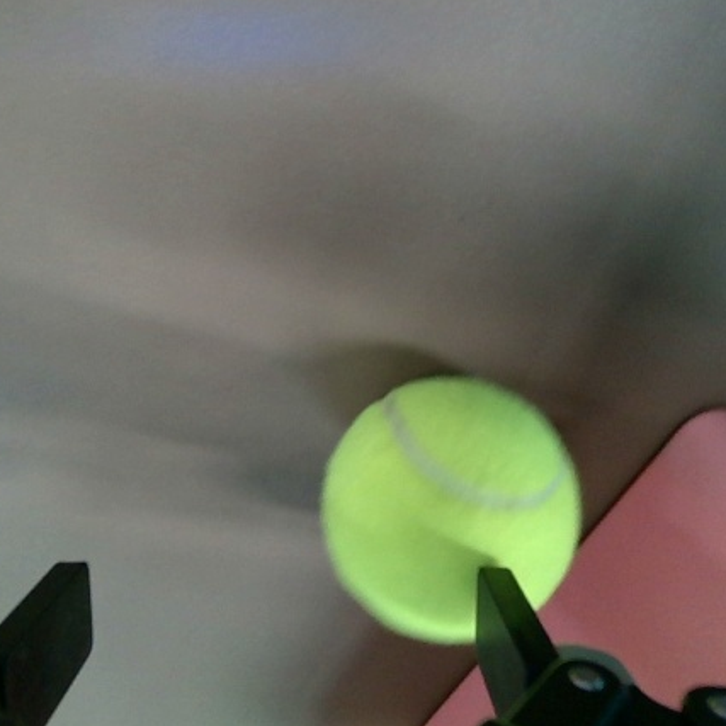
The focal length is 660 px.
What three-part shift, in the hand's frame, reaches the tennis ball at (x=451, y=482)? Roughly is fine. right: 35 mm, up: 34 mm, back: 26 mm
